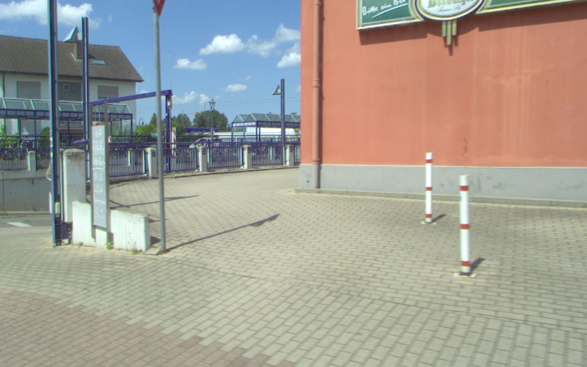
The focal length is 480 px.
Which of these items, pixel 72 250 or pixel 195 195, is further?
pixel 195 195

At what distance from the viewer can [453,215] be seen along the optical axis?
720cm

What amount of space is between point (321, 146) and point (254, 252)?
380 centimetres

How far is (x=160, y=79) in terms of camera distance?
5628mm

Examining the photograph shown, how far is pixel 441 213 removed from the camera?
7311 millimetres

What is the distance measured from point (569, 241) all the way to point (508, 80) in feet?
9.57

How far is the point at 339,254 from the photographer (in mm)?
5624

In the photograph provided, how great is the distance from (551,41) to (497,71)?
30.4 inches

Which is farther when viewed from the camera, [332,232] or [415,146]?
[415,146]

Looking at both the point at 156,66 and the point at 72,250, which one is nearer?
the point at 156,66

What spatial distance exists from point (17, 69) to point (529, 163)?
127 ft

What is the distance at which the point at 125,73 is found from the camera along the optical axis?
42.2 metres

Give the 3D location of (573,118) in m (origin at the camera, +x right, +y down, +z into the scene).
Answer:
(3.99, -0.91, 7.64)

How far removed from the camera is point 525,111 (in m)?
7.86

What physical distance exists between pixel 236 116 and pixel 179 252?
30.6 metres

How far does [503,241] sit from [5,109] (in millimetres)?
23666

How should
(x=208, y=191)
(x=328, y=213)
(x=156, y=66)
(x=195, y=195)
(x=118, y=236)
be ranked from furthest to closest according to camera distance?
(x=208, y=191) > (x=195, y=195) > (x=328, y=213) > (x=118, y=236) > (x=156, y=66)

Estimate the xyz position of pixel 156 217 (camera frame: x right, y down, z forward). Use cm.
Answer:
(-217, 52, 746)

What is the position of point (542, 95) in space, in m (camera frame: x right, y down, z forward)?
(3.63, -1.26, 7.77)

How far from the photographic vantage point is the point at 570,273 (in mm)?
5010

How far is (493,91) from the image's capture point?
8.01 meters

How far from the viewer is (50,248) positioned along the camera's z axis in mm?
7286

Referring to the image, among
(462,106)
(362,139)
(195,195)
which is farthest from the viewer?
(195,195)
